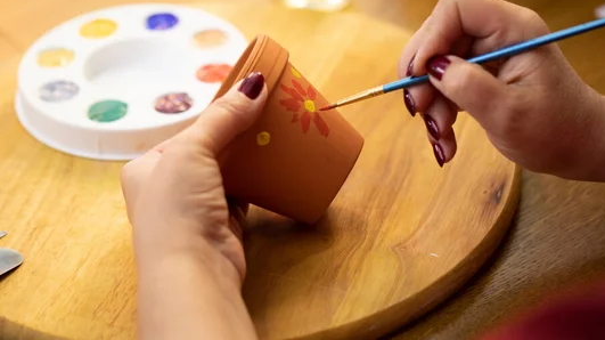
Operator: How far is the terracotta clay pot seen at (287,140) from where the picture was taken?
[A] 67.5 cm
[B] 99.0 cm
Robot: A
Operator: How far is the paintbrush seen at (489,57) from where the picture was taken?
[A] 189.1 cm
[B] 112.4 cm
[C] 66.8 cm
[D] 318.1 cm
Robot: C
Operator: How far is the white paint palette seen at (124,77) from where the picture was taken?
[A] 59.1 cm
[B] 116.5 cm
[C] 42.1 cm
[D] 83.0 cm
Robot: D
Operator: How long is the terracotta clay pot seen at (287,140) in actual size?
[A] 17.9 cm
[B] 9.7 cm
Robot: B
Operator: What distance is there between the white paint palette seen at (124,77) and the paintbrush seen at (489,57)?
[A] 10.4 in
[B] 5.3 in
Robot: A
